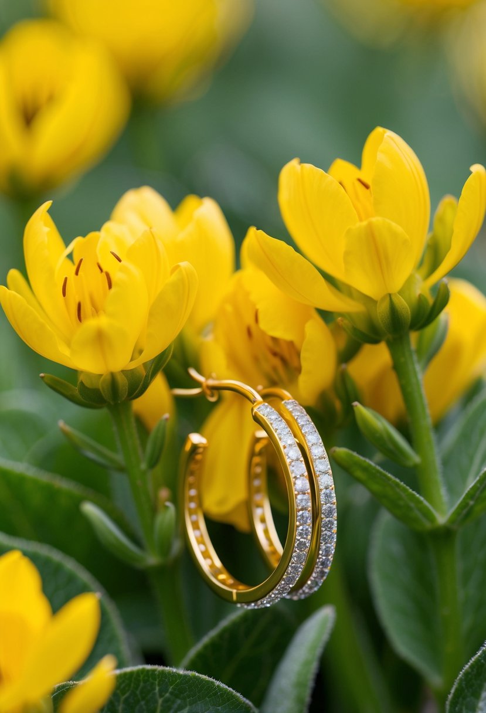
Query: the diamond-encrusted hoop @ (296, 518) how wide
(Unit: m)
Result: Somewhere near 0.015 metres.
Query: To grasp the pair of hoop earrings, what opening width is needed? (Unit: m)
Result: Around 0.018 metres across.
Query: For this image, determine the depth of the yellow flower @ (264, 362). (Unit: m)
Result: 0.160 metres.
